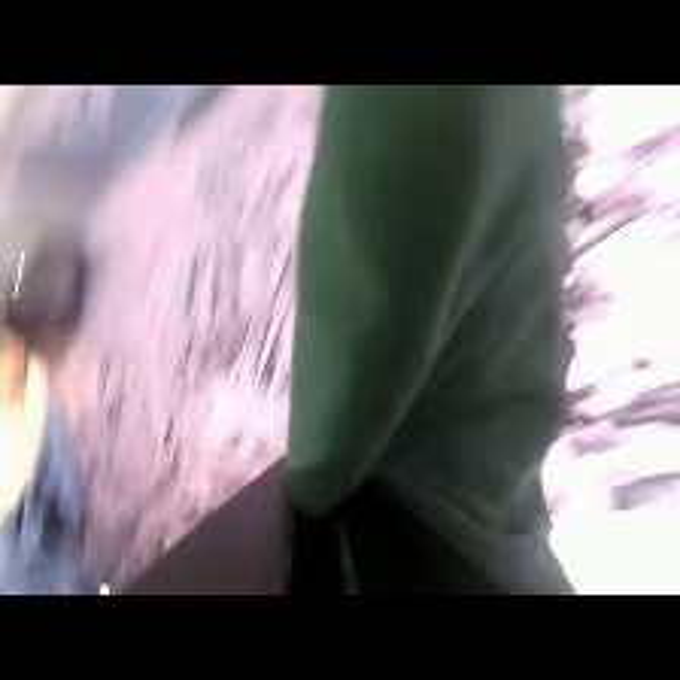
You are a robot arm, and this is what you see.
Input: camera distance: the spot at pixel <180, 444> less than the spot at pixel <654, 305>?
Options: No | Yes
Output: No
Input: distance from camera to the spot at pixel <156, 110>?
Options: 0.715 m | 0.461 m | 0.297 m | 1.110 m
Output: 0.715 m
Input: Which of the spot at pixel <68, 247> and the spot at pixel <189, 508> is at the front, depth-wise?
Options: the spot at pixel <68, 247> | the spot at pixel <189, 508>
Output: the spot at pixel <189, 508>
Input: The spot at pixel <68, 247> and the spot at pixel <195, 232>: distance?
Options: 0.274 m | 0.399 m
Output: 0.274 m
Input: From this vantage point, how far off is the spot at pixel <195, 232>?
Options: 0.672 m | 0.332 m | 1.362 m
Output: 0.672 m
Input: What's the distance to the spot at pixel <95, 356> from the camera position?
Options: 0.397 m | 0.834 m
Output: 0.834 m
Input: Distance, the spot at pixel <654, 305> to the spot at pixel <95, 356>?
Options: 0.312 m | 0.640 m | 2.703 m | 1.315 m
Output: 0.640 m
